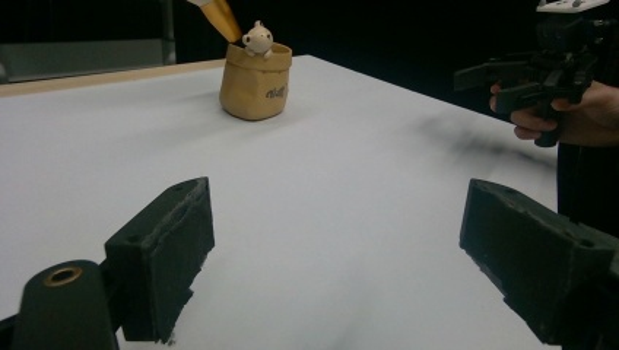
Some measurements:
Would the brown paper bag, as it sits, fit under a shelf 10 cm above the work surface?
Yes.
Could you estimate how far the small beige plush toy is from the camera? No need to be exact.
That's 32 cm.
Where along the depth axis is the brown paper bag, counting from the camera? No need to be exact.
It's about 35 cm away.
